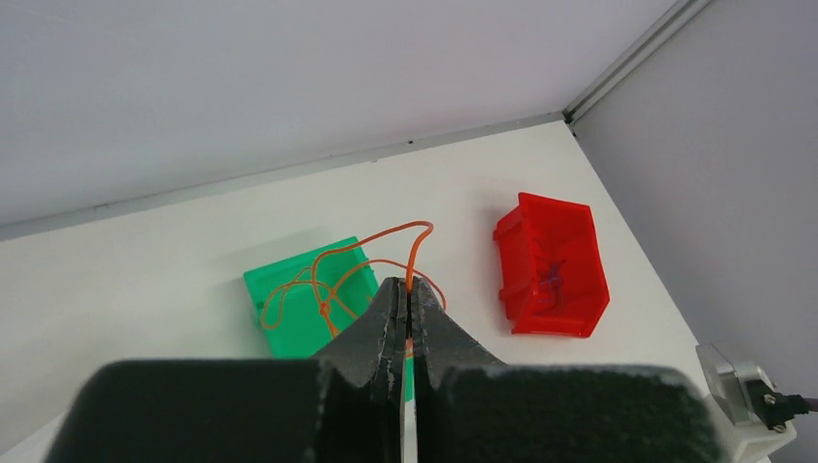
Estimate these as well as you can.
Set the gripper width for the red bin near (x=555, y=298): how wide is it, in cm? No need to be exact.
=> 13cm
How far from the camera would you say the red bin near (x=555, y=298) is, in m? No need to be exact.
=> It's about 0.60m away.
